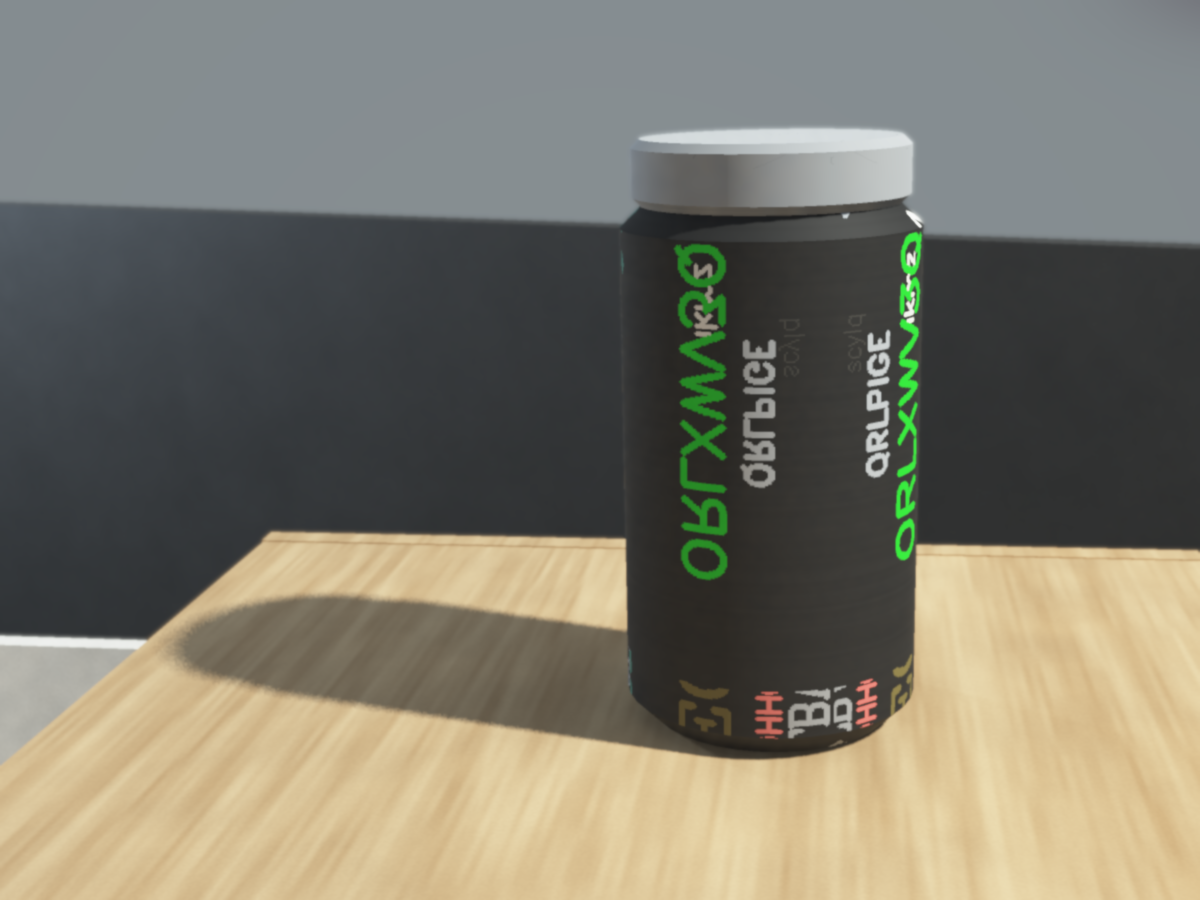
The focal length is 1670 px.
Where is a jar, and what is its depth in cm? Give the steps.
Position in the image: (771, 432)
Opposite edges: (623, 440), (918, 440)
Span in pixels = 918 - 623 = 295 px
Real span ≈ 6.7 cm
Distance from the camera = focal length × real span / span in pixels = 1670 × 6.7 / 295 = 37.9 cm
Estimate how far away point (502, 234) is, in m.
0.96
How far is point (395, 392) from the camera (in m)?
1.02
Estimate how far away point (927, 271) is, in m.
0.84
